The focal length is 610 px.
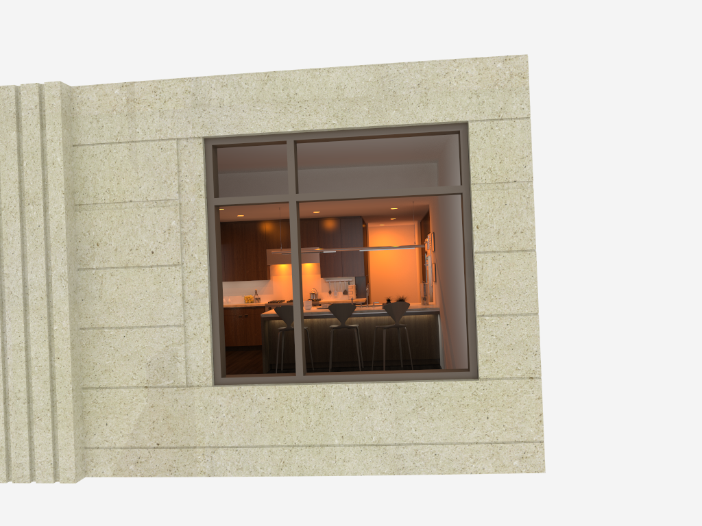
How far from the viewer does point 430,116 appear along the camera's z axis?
5164mm

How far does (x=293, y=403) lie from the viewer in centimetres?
526

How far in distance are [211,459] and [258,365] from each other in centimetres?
480

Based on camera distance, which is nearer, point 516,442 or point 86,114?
point 516,442

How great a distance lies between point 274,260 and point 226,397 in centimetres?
708

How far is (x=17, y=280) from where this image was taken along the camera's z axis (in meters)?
5.37

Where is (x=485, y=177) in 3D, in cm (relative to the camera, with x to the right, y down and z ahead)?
(113, -73, 513)

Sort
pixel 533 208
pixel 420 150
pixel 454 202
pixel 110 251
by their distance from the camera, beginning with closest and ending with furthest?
pixel 533 208, pixel 110 251, pixel 454 202, pixel 420 150

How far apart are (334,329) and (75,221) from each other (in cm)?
454

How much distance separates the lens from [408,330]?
9.44 meters

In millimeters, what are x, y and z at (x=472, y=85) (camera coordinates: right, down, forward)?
(1028, -1497, 5137)

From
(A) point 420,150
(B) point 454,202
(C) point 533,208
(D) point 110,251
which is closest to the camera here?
(C) point 533,208

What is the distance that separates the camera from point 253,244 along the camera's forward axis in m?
12.3

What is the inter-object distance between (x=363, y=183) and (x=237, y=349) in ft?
16.7

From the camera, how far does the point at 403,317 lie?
944cm

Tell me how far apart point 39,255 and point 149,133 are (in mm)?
1448

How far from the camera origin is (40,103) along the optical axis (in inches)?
211

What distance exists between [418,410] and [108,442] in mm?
2773

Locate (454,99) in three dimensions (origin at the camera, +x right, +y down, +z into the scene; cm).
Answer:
(88, -138, 515)

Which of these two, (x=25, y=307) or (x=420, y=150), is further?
(x=420, y=150)

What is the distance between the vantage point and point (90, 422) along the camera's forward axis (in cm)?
545

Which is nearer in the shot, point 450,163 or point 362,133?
point 362,133

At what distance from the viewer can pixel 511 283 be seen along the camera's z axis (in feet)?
16.8
